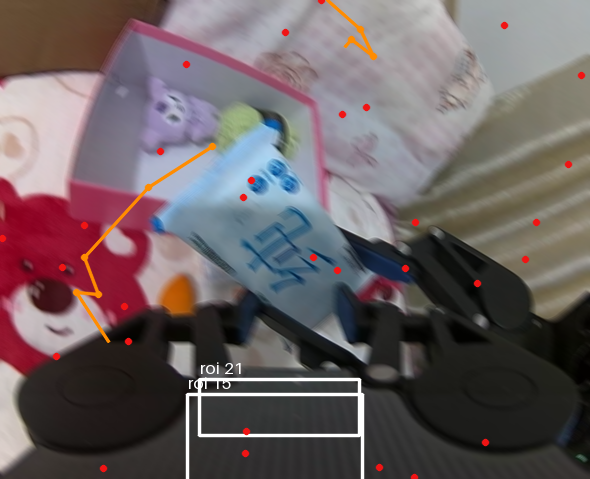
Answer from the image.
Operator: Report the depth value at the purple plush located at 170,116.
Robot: Approximately 30.6 cm.
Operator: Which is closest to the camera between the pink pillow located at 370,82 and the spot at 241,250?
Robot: The spot at 241,250.
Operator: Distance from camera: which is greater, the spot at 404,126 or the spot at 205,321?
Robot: The spot at 404,126.
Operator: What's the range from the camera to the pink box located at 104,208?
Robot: Approximately 21.8 cm.
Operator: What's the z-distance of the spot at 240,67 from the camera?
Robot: Approximately 31.2 cm.
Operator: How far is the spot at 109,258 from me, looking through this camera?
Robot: Approximately 26.8 cm.
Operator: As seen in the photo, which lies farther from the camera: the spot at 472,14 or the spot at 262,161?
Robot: The spot at 472,14.
